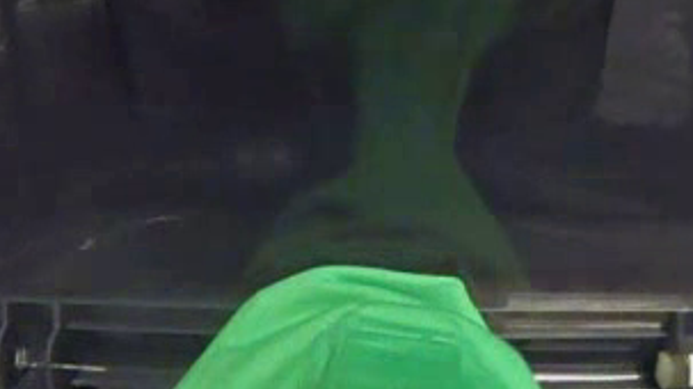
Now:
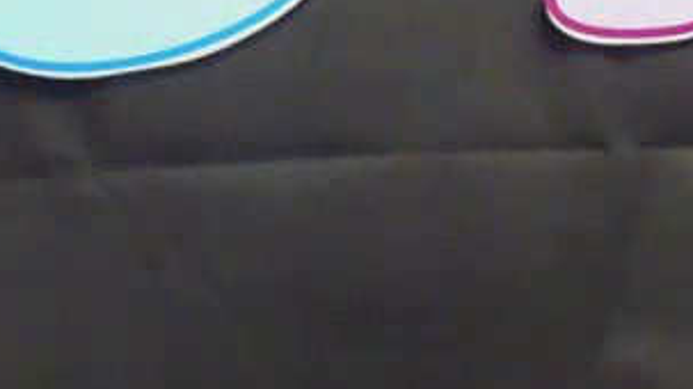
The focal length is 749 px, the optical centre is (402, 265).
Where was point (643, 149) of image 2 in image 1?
out of view
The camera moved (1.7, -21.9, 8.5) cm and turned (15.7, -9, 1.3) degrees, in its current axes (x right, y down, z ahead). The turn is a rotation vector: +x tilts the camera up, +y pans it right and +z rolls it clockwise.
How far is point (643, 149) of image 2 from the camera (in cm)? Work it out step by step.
Same point in image 1: out of view, so can't triangulate
Estimated depth ≈ 44.1 cm
